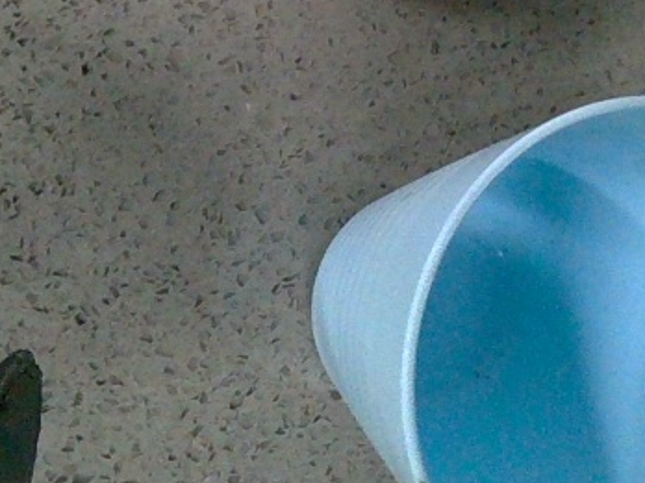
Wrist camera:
Give an estimate of the distance between the surface at 76,204 and the surface at 58,300. Report lengths in centimetres. A rough figure will do.
=> From the surface at 76,204 to the surface at 58,300 it is 2 centimeters.
How far is the surface at 164,154 from me, looking through this camera, in centimetres? A rough figure will do.
=> The distance between the camera and the surface at 164,154 comes out to 16 centimeters.
How much is the distance from the surface at 60,222 to the surface at 164,154, in centimetres? A rough figure will do.
=> A straight line from the surface at 60,222 to the surface at 164,154 would be 3 centimeters long.
The surface at 189,226 to the surface at 273,304, how far, in centimetres? A rough figure will do.
=> The estimated distance from the surface at 273,304 to the surface at 189,226 is 3 centimeters.
Can you tell how far the surface at 60,222 is from the camera, in centimetres? A rough figure will do.
=> Looking through the camera, the surface at 60,222 is about 16 centimeters away.
